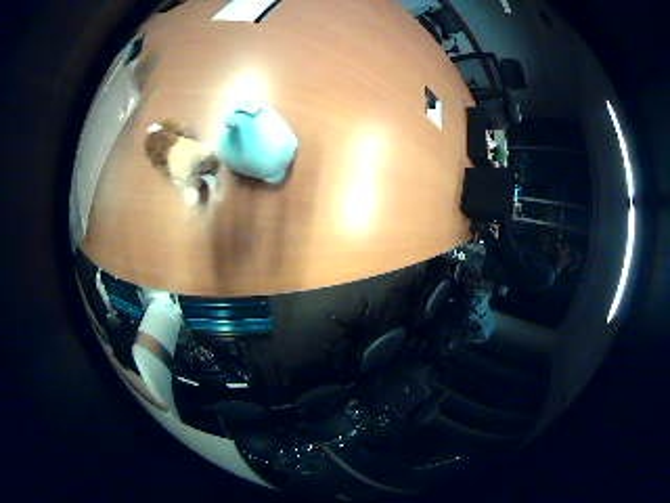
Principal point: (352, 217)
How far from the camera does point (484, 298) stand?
1.354 metres

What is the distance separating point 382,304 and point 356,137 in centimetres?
199.5

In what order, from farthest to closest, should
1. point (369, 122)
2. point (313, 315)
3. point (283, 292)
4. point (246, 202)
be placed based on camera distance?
point (313, 315) > point (369, 122) > point (283, 292) > point (246, 202)

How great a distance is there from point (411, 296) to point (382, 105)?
256.4 cm

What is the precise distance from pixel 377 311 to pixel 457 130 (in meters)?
2.030

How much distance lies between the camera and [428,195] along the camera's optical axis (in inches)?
23.60

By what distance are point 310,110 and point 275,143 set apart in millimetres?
159

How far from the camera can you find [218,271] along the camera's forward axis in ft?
0.759

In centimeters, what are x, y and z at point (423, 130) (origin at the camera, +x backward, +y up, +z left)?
(-53.3, 32.3, -27.3)

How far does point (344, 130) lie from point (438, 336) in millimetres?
2236

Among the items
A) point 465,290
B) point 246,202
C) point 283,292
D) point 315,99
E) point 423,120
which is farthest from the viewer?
point 465,290

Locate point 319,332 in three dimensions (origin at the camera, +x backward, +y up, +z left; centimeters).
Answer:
(-130.9, -118.2, 34.7)

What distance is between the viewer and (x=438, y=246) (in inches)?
28.93

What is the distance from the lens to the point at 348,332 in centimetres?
149.7

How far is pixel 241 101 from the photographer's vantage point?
0.209m

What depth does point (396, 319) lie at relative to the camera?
210.3cm

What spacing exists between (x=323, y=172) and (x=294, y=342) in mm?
1642

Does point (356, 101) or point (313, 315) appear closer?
point (356, 101)

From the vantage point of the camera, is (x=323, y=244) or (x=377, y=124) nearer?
(x=323, y=244)

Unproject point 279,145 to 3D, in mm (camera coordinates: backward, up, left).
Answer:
(-199, 97, 106)

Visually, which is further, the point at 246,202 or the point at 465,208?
the point at 465,208

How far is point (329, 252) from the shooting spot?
373 mm

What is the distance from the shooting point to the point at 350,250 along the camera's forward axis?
1.344 feet
